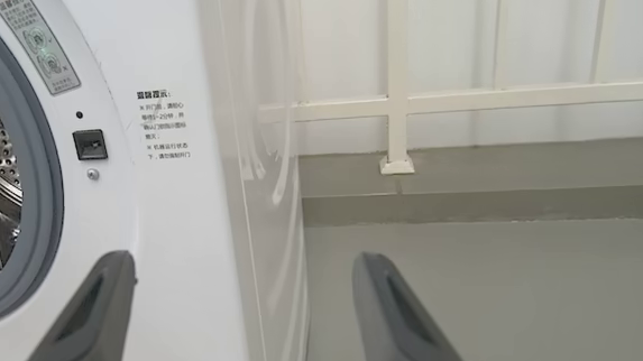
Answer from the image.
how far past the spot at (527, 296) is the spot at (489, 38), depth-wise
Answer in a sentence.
The offset in depth of the spot at (489, 38) relative to the spot at (527, 296) is 378 mm.
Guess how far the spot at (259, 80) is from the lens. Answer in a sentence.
In this image, the depth of the spot at (259, 80) is roughly 496 mm.
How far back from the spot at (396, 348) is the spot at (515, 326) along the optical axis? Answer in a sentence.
From the viewpoint, the spot at (515, 326) is farther than the spot at (396, 348) by approximately 826 mm.
